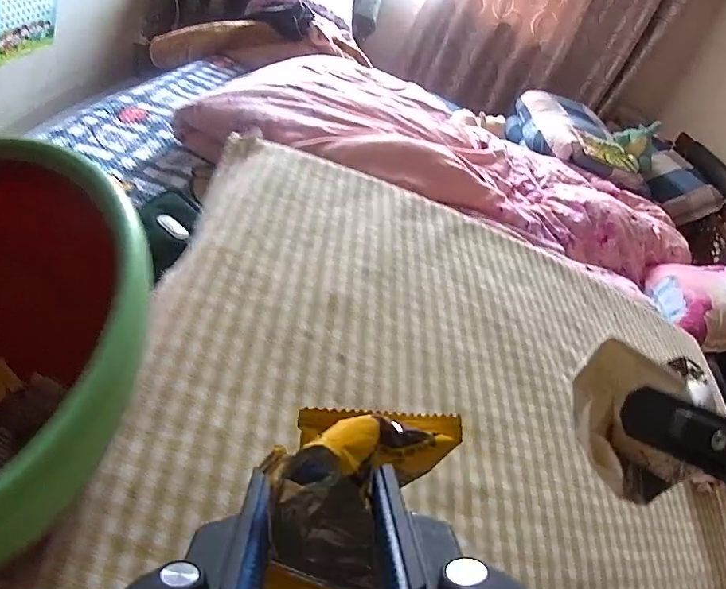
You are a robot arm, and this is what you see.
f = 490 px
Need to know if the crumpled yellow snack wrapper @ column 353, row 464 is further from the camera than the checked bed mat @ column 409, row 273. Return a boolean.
false

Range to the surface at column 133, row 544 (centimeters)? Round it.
approx. 15 cm

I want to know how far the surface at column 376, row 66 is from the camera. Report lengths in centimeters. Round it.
approx. 267 cm

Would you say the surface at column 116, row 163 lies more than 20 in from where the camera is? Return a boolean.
true

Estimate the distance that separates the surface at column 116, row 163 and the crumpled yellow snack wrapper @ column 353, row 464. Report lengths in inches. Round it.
approx. 39 in

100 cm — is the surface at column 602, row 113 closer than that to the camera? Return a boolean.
false

